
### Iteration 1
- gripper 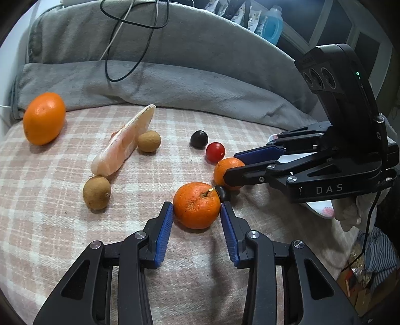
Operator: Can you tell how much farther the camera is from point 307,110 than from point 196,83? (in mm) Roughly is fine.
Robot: approx. 167 mm
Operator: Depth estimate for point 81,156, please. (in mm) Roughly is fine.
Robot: approx. 136 mm

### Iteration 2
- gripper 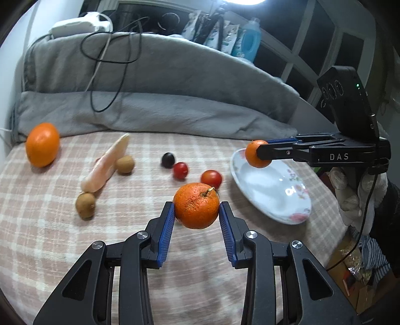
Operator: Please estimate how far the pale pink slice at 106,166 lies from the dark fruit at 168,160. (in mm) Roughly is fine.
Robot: approx. 92 mm
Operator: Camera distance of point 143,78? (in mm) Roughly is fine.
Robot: approx. 265 mm

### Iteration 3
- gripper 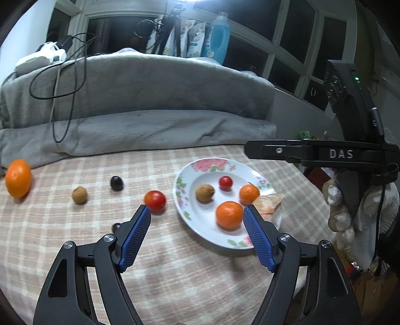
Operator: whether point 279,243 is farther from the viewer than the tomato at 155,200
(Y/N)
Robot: N
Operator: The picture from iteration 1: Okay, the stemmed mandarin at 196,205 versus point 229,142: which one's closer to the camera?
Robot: the stemmed mandarin at 196,205

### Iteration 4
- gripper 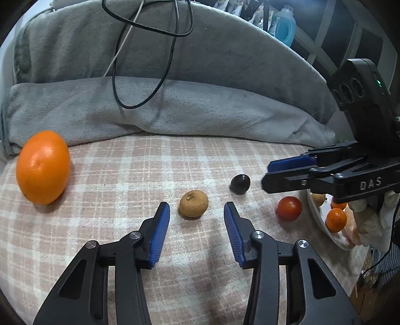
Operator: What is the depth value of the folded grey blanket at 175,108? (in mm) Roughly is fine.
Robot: approx. 193 mm
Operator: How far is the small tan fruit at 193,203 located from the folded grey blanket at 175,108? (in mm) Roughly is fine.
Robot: approx. 128 mm
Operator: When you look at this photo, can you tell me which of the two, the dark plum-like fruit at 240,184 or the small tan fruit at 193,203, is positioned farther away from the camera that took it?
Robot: the dark plum-like fruit
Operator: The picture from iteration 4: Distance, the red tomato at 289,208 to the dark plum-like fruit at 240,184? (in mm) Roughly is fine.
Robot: approx. 68 mm
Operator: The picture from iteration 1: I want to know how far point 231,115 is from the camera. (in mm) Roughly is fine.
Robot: approx. 297 mm
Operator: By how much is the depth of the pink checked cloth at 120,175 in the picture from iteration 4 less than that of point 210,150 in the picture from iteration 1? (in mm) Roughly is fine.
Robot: 35 mm
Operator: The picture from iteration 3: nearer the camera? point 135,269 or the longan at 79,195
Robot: point 135,269
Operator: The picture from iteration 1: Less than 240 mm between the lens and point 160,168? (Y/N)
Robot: Y
